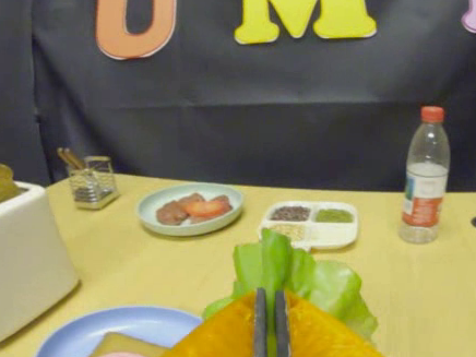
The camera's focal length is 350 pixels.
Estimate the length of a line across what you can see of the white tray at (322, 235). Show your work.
True size ~ 16.9 cm
Edge pixels: (260, 222), (357, 227)
Size in pixels = sqrt((357 - 260)**2 + (227 - 222)**2) = 97 px
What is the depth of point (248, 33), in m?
0.863
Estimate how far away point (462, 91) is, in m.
0.772
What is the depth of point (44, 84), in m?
0.963
